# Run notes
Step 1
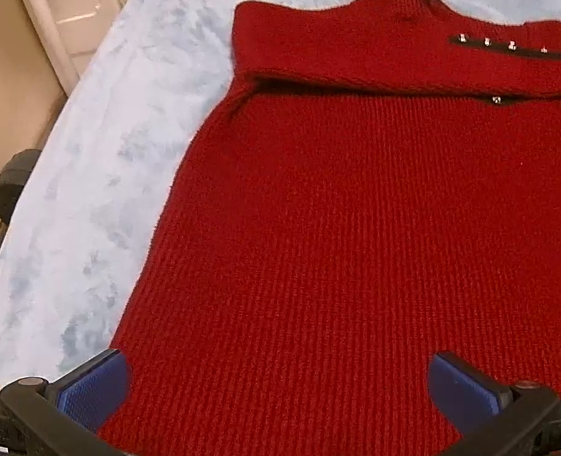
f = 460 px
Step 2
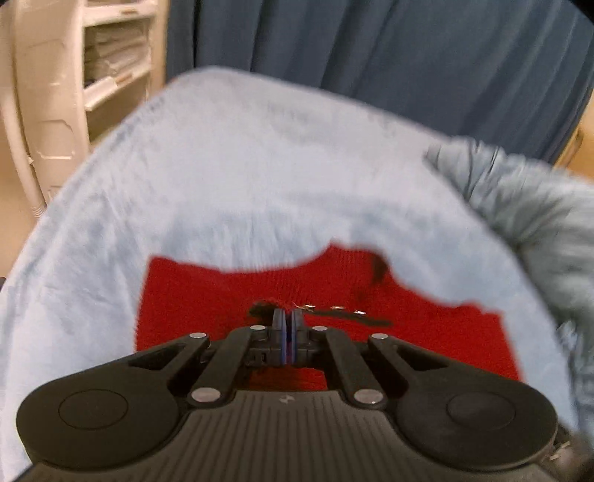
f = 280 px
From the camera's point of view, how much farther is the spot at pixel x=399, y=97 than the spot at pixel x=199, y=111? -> The gap is 33.9 centimetres.
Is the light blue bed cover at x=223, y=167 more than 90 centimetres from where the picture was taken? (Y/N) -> N
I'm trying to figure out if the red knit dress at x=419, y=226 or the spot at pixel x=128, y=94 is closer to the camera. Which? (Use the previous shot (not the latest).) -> The red knit dress at x=419, y=226 sits closer.
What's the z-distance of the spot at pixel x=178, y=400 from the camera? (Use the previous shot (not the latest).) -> Estimated at 28.9 centimetres.
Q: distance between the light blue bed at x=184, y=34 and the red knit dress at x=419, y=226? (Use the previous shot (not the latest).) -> It comes to 42.2 centimetres.
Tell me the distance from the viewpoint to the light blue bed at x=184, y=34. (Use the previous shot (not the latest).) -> 58.6 centimetres, roughly.
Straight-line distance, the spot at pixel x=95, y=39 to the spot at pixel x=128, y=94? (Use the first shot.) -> Approximately 68.9 centimetres.
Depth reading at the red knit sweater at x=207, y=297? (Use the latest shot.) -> 24.2 centimetres, roughly.
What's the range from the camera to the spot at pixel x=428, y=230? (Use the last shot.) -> Looks like 48.9 centimetres.
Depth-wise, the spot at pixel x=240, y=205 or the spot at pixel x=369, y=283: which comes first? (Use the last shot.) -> I'd say the spot at pixel x=369, y=283.
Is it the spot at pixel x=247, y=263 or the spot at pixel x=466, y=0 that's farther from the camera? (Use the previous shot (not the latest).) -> The more distant is the spot at pixel x=466, y=0.
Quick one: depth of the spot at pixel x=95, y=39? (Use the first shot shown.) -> Roughly 104.6 centimetres from the viewpoint.
